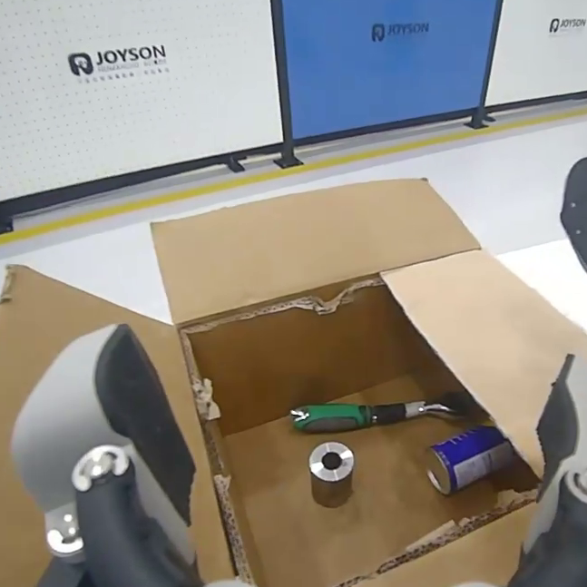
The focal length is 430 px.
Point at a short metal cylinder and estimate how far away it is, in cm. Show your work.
Position in the image: (329, 464)
Edges: (331, 442), (331, 507)
Apparent size = 507 − 442 = 65 px
Real size ≈ 6.0 cm
Depth = focal length × real size ÷ apparent size = 430 × 6.0 ÷ 65 = 39.7 cm
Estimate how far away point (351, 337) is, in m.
0.440
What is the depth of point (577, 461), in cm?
9.0
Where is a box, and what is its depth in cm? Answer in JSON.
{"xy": [358, 291], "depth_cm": 40.5}
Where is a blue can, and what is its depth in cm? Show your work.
Position in the image: (479, 451)
Edges: (457, 435), (479, 478)
Apparent size = √((479 − 457)² + (478 − 435)²) = 48 px
Real size ≈ 4.2 cm
Depth = focal length × real size ÷ apparent size = 430 × 4.2 ÷ 48 = 37.6 cm
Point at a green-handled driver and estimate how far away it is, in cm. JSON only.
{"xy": [317, 417], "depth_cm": 44.4}
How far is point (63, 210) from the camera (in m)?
2.070
